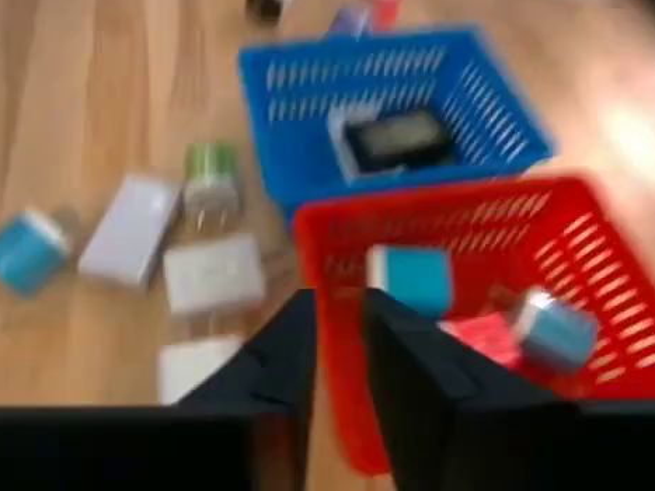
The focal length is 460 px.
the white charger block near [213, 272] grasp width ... 47 mm
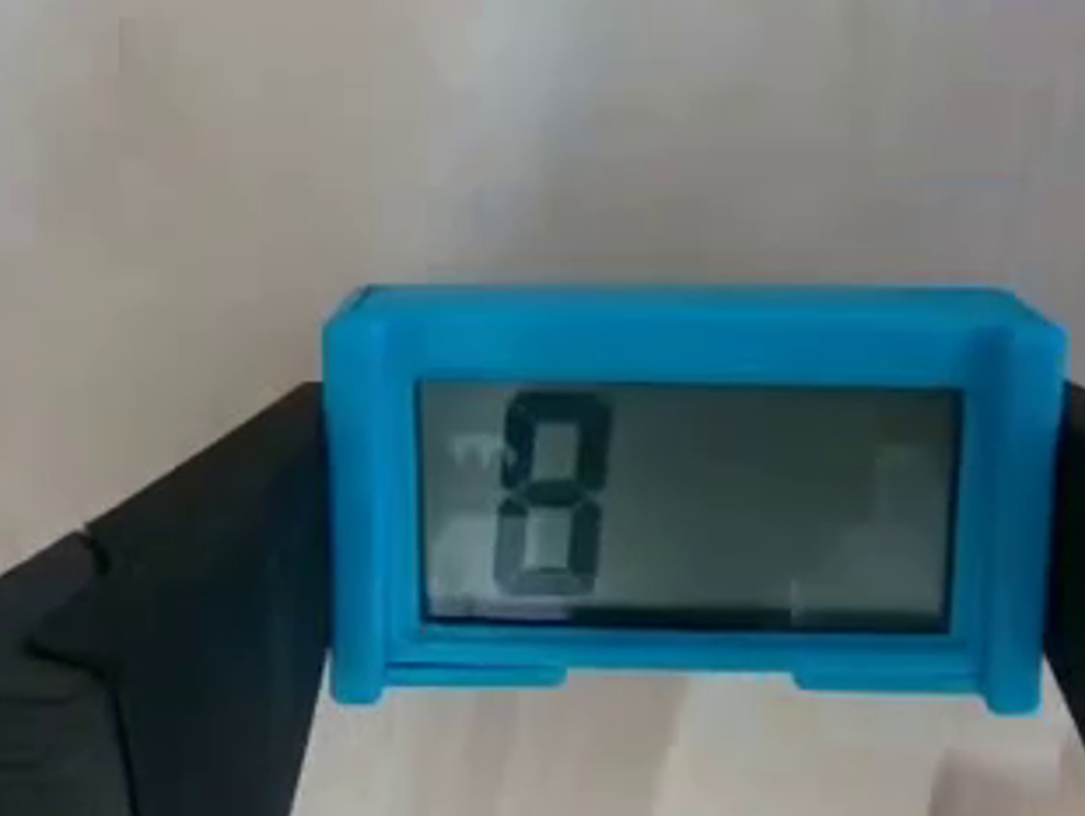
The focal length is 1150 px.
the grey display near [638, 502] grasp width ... 23 mm
